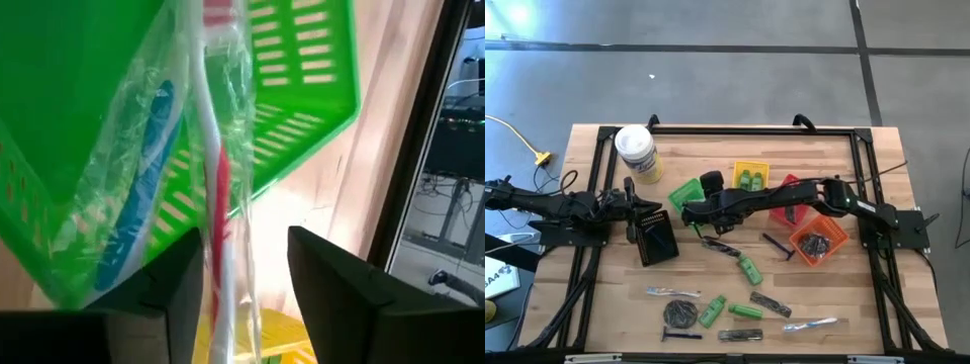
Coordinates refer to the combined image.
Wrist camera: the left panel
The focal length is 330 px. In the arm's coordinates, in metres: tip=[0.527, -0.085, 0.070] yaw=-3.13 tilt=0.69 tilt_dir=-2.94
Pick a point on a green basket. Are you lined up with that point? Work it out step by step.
Green basket: pixel (304, 101)
Going straight down, the gripper lands at: (155, 195)
Gap right in the picture ~ 0.065 m
Gap up in the picture ~ 0.044 m
Picture right, in the arm's axes = (cos(yaw), sin(yaw)) = (cos(-3.13), sin(-3.13)) = (-1.000, -0.012)
Picture up, in the arm's axes = (-sin(yaw), cos(yaw)) = (0.012, -1.000)
Move = gap right * picture right + gap up * picture up = 0.065 * (-1.000, -0.012) + 0.044 * (0.012, -1.000) = (-0.064, -0.045) m
New position = tip + move = (0.527, -0.085) + (-0.064, -0.045) = (0.463, -0.130) m
Length of the move = sqrt((-0.064)**2 + (-0.045)**2) = 0.078 m
Lined up (within 0.02 m)? 0.078 >= 0.02, so no
